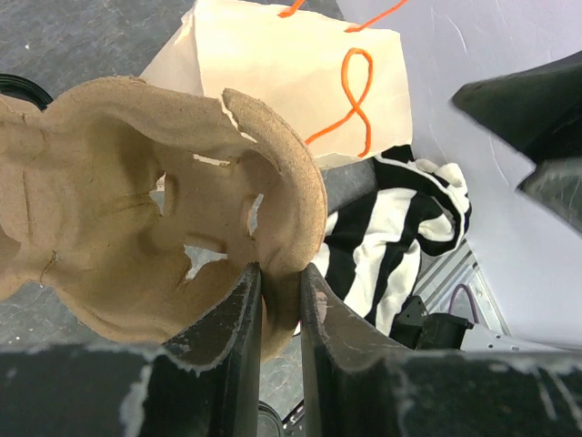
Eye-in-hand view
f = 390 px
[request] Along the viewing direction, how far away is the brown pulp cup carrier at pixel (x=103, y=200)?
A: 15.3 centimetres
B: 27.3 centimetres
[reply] A
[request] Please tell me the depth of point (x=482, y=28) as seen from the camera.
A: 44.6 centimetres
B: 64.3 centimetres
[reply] B
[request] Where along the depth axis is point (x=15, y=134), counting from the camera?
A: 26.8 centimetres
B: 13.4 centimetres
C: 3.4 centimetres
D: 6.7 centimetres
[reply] B
